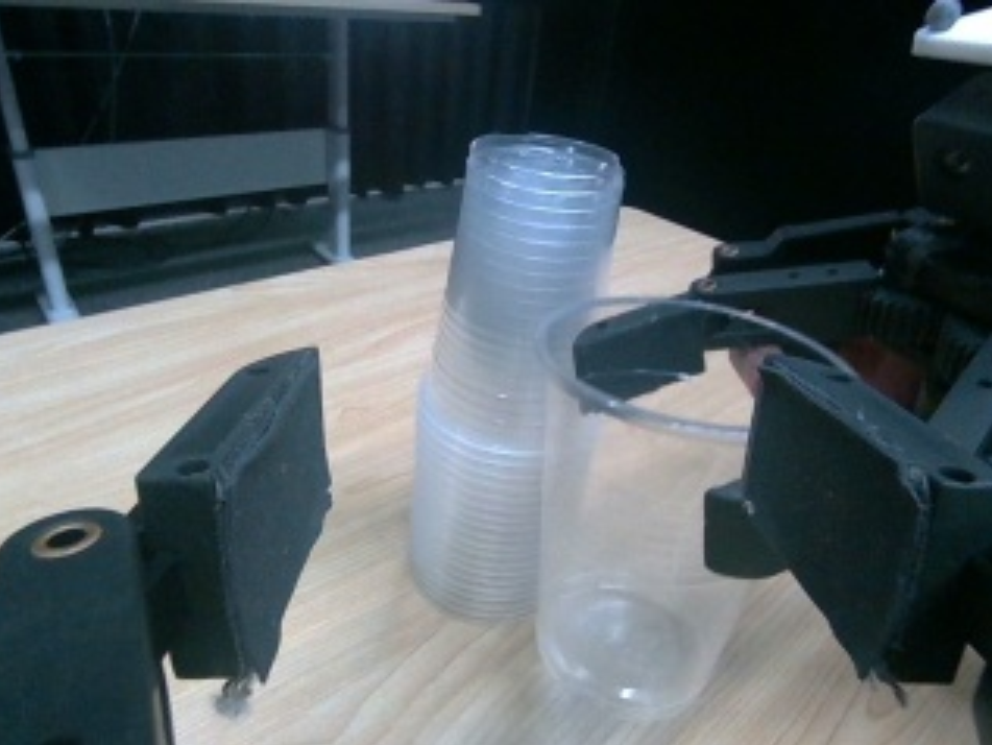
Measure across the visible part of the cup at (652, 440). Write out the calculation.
Actual span ≈ 11.0 cm
Endpoints: (553, 671), (712, 303)
Span in pixels = √((712 - 553)² + (671 - 303)²) = 401 px
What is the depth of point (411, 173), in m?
2.588
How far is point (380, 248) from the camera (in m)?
2.130
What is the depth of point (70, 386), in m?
0.394
